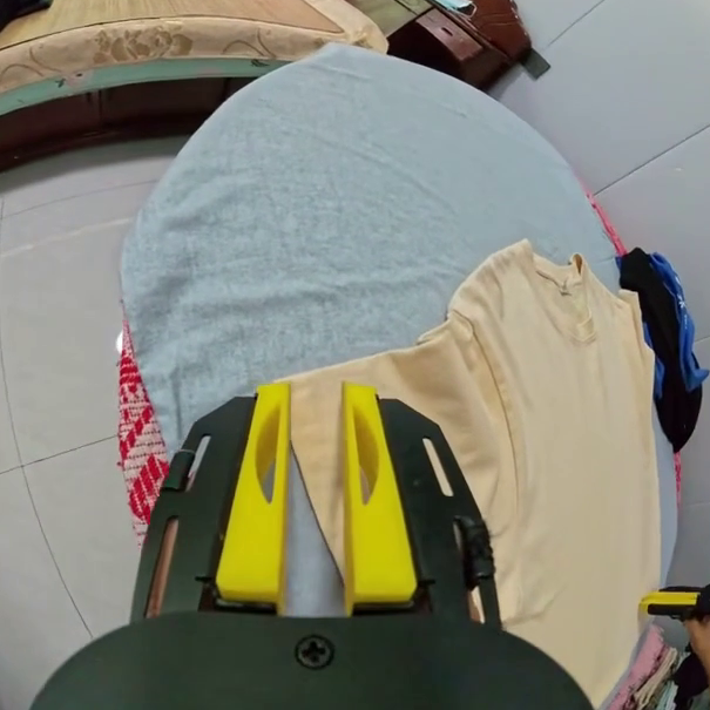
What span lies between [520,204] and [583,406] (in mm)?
340

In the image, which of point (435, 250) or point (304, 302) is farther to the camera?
point (435, 250)

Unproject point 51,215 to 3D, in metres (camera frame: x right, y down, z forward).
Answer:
(-1.207, -0.626, 0.935)

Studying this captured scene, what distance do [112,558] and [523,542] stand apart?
45.81 inches

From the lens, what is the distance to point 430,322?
30.3 centimetres

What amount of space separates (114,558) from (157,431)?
106.2 centimetres

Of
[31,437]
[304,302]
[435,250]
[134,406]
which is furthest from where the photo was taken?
[31,437]

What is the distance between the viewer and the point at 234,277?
22.4 cm

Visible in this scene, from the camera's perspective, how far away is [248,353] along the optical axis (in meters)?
0.213

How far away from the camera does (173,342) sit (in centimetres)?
19.0

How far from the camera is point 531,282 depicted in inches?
16.82

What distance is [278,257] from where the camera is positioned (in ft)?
0.810

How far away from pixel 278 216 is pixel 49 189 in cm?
153.8

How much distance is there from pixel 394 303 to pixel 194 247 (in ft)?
0.554

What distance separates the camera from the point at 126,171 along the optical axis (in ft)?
3.725

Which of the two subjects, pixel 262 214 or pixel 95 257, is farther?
pixel 95 257

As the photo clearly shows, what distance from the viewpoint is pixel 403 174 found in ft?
1.196

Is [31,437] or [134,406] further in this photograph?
[31,437]

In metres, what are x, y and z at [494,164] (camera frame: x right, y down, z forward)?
(0.251, -0.338, 0.517)

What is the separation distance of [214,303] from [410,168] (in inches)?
11.93

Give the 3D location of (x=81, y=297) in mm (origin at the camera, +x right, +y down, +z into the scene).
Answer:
(-975, -241, 939)

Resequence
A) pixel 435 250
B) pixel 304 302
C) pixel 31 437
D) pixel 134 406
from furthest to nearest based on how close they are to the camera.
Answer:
pixel 31 437, pixel 435 250, pixel 304 302, pixel 134 406

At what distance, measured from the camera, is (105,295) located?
0.985m
